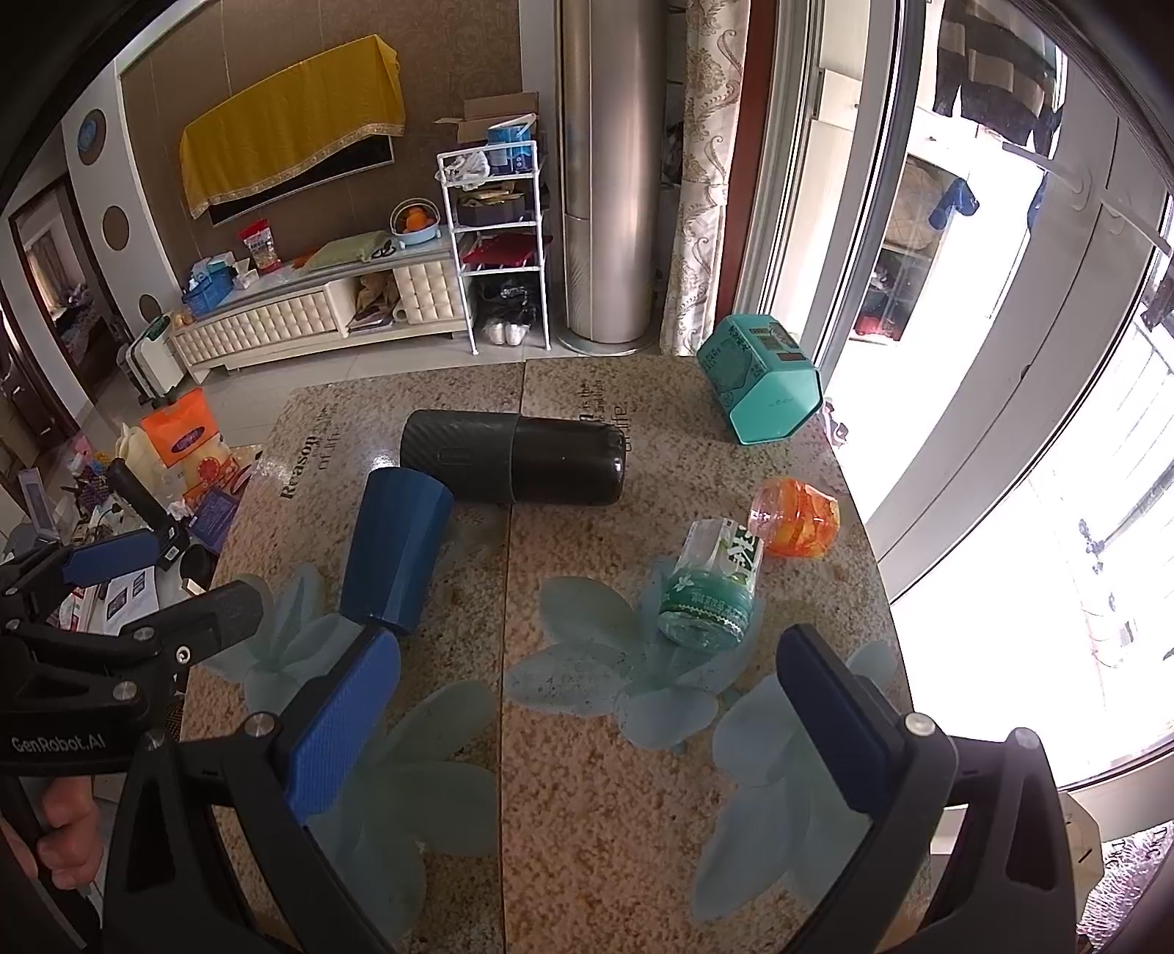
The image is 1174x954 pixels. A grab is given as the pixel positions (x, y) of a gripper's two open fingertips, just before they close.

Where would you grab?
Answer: [[659, 566], [763, 605]]

